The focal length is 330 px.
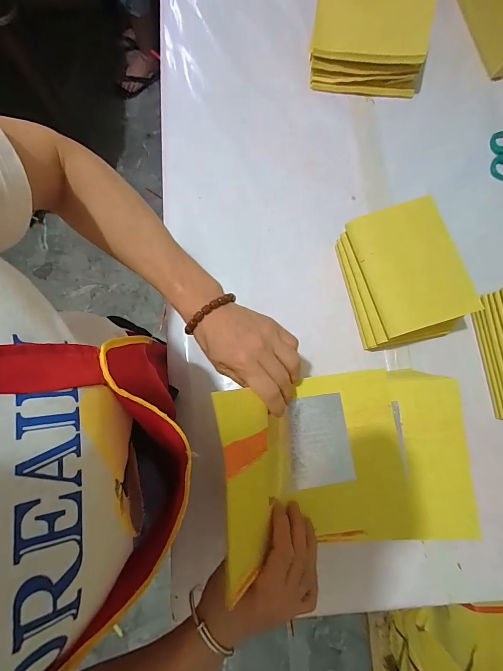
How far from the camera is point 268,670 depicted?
117.4 cm

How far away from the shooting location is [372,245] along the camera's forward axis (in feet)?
1.316

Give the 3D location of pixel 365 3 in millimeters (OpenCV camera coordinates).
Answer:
(158, -459, 453)

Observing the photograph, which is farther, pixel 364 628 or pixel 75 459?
pixel 364 628

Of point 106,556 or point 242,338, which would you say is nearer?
point 106,556

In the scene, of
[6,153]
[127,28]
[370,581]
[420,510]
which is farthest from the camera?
[127,28]

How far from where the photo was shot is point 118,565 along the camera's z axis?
18.9cm

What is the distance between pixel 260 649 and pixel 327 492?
4.344ft

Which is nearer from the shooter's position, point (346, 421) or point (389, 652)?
point (346, 421)

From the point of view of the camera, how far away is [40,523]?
0.157 metres

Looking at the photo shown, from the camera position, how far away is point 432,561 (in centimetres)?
39.5

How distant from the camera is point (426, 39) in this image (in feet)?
1.493

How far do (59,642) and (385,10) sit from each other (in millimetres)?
713

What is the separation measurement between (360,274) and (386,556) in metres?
0.346

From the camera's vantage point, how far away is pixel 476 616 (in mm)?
705

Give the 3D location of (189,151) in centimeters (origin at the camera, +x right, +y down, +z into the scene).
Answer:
(-10.1, -30.1, 53.7)

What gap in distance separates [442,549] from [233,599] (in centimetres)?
30.4

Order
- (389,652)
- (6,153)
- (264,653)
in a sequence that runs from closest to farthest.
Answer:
(6,153), (389,652), (264,653)

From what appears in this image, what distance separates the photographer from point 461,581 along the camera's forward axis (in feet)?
1.279

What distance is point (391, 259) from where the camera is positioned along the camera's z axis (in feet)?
1.284

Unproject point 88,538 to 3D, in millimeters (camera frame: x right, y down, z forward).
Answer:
(-84, 105, 169)

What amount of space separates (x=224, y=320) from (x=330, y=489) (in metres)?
0.202

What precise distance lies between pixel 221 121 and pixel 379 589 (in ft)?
2.264
